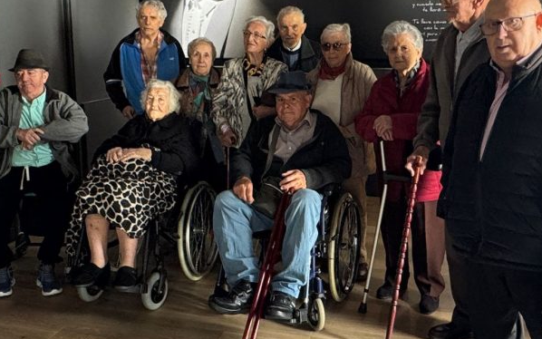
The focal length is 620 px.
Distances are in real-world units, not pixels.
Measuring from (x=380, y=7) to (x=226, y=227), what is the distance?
2.85 metres

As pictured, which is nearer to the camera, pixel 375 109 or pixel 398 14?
pixel 375 109

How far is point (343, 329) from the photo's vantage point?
9.59 feet

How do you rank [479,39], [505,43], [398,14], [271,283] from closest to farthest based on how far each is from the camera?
[505,43]
[479,39]
[271,283]
[398,14]

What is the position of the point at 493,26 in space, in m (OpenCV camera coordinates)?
(0.63, -0.41, 1.74)

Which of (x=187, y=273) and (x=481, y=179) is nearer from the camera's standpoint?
(x=481, y=179)

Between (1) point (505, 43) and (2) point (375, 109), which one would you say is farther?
(2) point (375, 109)

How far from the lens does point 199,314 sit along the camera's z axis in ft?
10.1

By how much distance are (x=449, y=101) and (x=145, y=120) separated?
1.60 metres

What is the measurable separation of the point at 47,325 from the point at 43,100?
1187 mm

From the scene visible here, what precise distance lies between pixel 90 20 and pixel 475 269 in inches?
151

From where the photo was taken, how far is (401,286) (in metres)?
3.28

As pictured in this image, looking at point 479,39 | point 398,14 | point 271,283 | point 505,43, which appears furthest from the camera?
point 398,14

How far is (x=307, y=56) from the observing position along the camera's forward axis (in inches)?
143

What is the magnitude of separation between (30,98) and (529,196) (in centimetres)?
260

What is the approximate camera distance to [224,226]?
114 inches

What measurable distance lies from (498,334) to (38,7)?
3.67 meters

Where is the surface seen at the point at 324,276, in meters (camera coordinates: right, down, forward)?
(0.30, 0.58, 3.44)

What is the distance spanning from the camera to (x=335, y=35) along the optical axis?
3.23 metres

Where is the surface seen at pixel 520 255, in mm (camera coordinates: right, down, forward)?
(709, 242, 1766)

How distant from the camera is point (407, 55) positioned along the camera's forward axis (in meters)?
2.86

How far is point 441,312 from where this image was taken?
3.08 metres

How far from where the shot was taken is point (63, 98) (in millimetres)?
3363
